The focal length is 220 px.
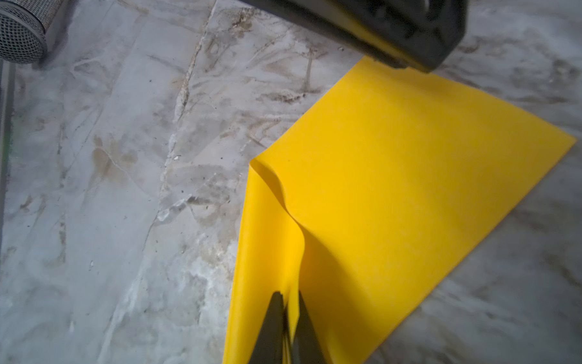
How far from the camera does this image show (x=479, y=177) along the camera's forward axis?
0.306 feet

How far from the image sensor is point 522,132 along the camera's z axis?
0.308 ft

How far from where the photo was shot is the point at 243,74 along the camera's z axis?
0.152m

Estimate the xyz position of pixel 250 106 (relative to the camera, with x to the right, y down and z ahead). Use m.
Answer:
(-0.027, -0.047, 0.141)

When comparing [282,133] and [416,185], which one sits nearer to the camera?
[416,185]

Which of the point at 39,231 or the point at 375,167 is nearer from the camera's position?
the point at 375,167

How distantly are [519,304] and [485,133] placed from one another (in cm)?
6.4

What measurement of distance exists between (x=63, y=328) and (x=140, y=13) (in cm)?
26.0

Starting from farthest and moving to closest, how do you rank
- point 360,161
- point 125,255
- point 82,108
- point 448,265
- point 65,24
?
point 65,24
point 82,108
point 125,255
point 360,161
point 448,265

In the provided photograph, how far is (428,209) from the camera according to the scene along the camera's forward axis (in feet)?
0.310

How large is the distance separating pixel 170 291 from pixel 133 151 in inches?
3.92

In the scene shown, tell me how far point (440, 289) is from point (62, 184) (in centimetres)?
25.3

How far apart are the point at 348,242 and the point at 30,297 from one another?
0.205 meters

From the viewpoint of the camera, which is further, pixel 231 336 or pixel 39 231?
pixel 39 231

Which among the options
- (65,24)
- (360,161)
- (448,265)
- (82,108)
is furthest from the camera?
(65,24)

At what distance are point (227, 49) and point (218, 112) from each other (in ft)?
0.178

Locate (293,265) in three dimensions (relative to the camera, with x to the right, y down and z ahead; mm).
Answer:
(1, 37, 103)

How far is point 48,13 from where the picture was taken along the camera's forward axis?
0.246 meters

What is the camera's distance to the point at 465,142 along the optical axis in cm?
9.8

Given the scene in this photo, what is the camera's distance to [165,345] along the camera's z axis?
0.108 metres

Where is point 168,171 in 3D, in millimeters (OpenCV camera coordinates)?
(-81, -7, 142)

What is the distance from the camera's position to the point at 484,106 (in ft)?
0.331

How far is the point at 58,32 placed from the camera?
0.256 metres
